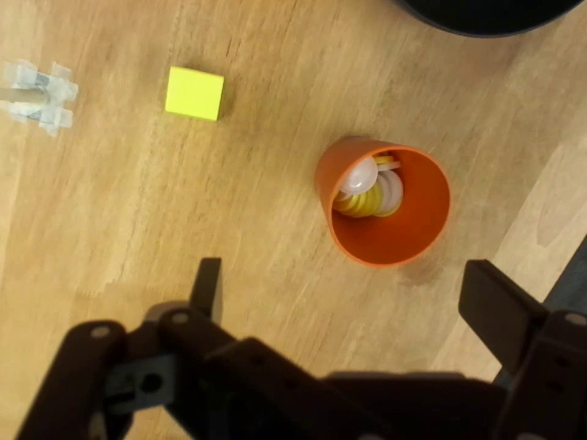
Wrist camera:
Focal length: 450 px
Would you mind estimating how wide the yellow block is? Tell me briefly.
A gripper closing on the yellow block needs an opening of about 34 mm.
